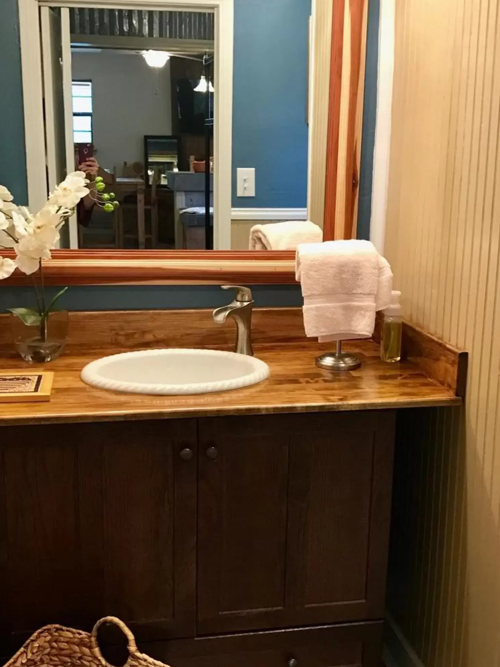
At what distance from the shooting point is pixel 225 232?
2.15 metres

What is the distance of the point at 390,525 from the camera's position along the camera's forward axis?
2.00 metres

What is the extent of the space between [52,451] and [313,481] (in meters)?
0.54

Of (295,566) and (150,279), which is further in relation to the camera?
(150,279)

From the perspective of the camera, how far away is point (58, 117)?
2.02 metres

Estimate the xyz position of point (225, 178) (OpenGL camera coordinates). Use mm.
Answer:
(-60, 386, -2125)

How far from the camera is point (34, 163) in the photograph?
80.5 inches

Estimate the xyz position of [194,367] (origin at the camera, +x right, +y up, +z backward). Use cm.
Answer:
(-14, -8, -205)

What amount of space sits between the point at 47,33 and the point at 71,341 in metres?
0.72

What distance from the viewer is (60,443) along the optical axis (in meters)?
1.67

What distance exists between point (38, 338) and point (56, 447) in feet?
1.28

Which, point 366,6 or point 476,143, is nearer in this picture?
point 476,143

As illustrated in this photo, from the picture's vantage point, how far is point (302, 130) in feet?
7.03

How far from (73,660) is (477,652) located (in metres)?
0.82

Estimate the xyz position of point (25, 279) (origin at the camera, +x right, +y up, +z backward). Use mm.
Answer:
(-543, 130, -2065)

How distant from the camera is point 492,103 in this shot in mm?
1605

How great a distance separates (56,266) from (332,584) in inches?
39.5

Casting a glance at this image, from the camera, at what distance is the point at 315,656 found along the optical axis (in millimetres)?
1848

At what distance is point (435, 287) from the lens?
6.26 feet

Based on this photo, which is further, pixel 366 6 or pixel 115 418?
pixel 366 6

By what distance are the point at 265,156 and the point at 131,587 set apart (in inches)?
42.7
